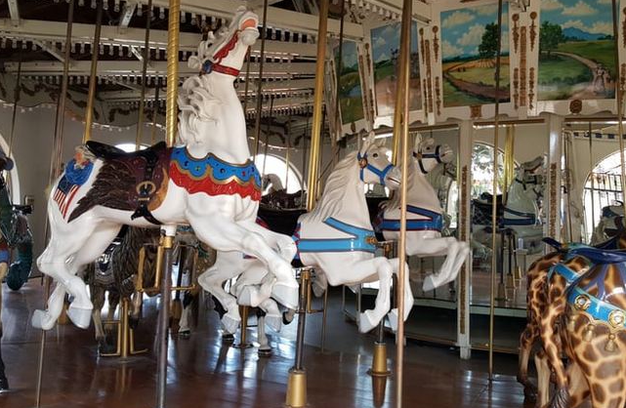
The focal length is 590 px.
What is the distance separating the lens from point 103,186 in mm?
3504

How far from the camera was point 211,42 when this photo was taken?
130 inches

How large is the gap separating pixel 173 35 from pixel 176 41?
3cm

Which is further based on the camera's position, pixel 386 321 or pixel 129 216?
pixel 386 321

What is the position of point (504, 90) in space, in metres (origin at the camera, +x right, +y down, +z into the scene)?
(2.11, -1.25, 6.45)

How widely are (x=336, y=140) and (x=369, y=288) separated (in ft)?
6.92

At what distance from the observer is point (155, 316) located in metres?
8.15

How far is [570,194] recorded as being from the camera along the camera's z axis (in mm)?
7407

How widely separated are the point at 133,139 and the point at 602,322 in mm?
12803

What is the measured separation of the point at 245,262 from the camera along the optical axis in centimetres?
505

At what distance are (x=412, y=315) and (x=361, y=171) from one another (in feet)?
16.8

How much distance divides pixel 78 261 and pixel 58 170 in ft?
2.40

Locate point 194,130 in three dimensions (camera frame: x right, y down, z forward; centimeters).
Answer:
(-64, -40, 322)

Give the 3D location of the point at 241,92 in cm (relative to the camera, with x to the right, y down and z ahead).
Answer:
(-133, -208, 1101)

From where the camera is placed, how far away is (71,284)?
3535mm

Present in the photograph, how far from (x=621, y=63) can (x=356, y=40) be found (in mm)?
2997

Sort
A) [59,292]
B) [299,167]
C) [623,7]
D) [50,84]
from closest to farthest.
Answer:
1. [59,292]
2. [623,7]
3. [50,84]
4. [299,167]

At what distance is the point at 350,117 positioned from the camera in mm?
7948

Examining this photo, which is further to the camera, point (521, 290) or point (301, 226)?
point (521, 290)

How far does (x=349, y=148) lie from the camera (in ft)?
28.0

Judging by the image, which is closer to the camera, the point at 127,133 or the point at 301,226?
the point at 301,226

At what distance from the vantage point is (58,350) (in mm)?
5500

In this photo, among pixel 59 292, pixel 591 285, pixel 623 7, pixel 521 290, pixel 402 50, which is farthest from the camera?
pixel 521 290
